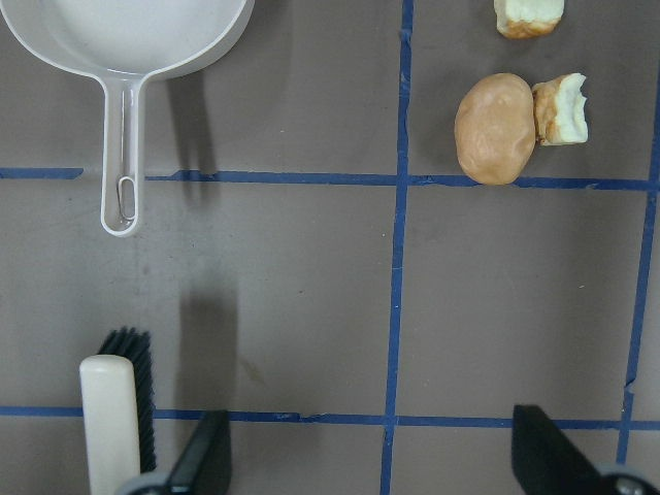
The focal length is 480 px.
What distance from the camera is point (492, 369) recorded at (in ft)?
1.54

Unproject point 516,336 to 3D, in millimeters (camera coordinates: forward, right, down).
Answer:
(465, 178, 86)

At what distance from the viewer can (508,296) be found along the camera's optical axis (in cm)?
46.0

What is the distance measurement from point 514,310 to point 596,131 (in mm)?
182

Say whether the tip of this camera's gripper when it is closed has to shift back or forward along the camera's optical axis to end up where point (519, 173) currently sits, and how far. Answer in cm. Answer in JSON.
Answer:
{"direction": "forward", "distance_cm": 24.2}

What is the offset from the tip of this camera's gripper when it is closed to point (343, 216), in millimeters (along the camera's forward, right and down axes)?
(292, -1, -87)

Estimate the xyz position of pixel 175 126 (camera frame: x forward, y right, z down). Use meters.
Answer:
(0.444, -0.145, -0.112)

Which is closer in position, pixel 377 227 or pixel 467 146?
pixel 467 146

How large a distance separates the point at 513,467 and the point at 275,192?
34.4 cm

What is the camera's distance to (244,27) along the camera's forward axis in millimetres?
426

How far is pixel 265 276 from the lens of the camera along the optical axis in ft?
1.51

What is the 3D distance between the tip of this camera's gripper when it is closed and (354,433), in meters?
0.35

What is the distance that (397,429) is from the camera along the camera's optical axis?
0.48 meters

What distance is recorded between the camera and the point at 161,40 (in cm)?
43.3

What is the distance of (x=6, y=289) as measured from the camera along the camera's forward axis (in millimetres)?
468

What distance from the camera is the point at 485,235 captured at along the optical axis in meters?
0.45

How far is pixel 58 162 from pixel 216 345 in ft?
0.75

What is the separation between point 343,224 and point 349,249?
0.95 inches

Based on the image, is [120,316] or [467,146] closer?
[467,146]

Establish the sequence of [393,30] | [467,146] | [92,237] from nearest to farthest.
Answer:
[467,146] < [393,30] < [92,237]

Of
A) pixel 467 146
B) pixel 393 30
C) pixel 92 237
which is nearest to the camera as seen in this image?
pixel 467 146

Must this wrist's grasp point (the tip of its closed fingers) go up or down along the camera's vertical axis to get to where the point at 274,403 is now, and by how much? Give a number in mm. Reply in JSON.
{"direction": "down", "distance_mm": 98}

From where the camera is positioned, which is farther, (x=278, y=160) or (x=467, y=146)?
(x=278, y=160)

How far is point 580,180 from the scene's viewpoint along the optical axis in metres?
0.44

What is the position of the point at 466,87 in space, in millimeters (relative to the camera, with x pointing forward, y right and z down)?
(435, 122, -145)

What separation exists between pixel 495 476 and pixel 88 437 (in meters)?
0.39

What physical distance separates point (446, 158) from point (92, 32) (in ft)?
1.12
